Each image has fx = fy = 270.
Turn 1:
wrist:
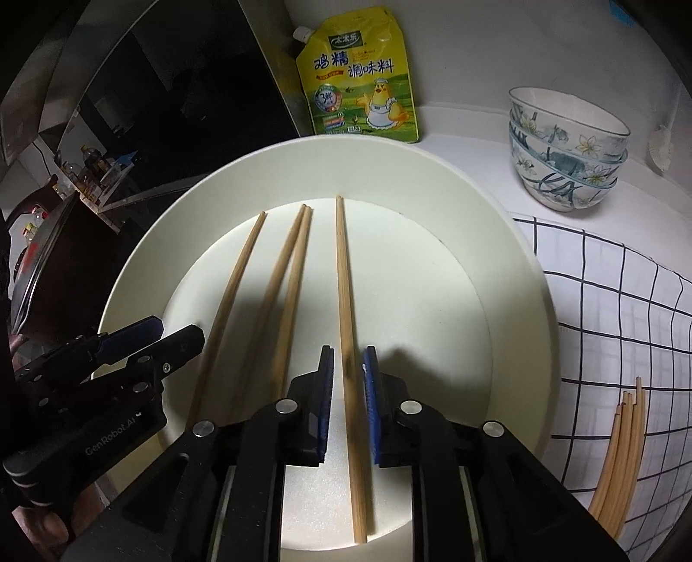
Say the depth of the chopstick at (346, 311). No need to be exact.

About 162 millimeters.

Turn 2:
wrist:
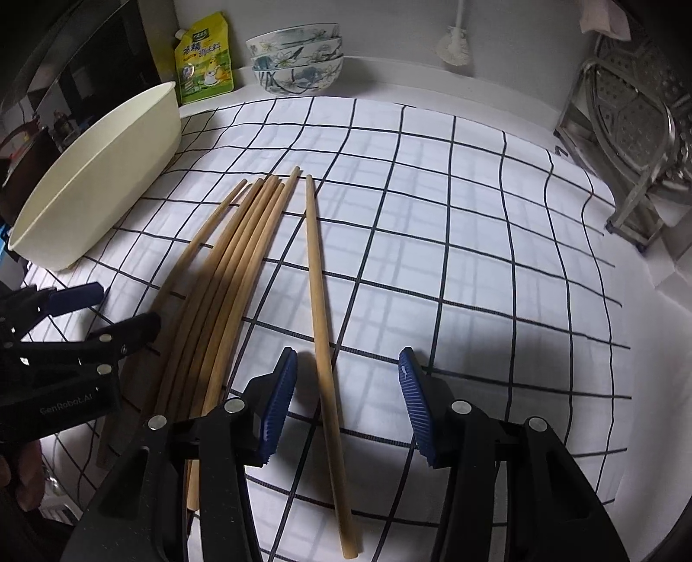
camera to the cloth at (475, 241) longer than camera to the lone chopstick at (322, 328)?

Yes.

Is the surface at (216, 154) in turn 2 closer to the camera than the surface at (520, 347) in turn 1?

No.

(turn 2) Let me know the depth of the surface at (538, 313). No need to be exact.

About 132 millimeters.

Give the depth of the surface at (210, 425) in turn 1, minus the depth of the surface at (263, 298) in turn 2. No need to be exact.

-77 millimeters.

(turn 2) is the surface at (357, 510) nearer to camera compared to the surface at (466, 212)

Yes.

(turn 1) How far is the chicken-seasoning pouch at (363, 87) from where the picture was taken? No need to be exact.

About 228 millimeters.

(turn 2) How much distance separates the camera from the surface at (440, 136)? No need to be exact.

About 193 millimeters.

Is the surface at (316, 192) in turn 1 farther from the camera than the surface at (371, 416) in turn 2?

Yes.

